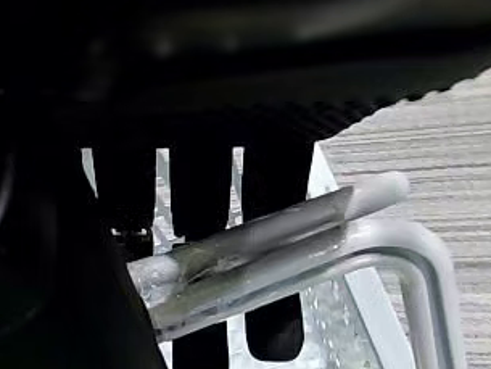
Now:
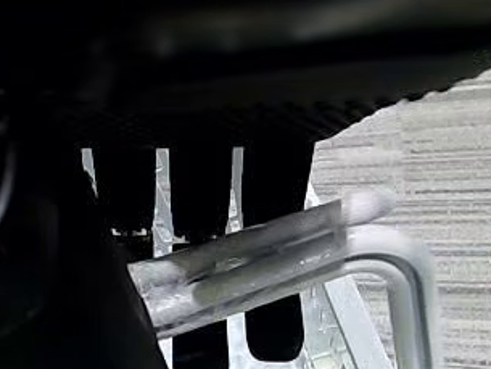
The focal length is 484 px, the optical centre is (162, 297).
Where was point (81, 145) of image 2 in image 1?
on the gripper
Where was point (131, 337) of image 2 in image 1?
on the gripper
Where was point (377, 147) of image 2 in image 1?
hidden
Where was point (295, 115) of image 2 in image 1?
on the gripper
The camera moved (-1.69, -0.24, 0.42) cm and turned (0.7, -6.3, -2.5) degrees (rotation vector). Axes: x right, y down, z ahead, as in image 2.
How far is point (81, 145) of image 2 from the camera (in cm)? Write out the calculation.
Match in image 1: it moves with the camera, so can't triangulate
Depth ≈ 7.1 cm
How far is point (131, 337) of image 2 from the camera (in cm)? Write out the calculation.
Match in image 1: it moves with the camera, so can't triangulate
Depth ≈ 7.9 cm
